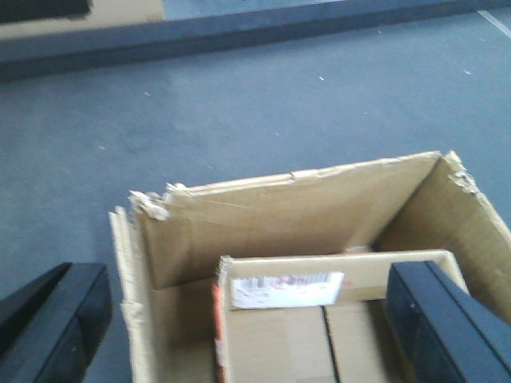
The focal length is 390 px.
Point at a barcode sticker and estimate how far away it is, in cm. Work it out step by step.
Location: (306, 290)
Endpoints: (232, 294), (339, 288)
Size in the image = √((339 - 232)² + (294 - 288)²) = 107 px
Physical size ≈ 10.2 cm
Depth = focal length · physical size / size in the image = 390 · 10.2 / 107 = 37.2 cm
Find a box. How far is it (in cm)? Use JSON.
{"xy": [417, 201], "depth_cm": 40.0}
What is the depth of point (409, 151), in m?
0.642
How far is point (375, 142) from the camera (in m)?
0.661
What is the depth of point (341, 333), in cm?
39.5
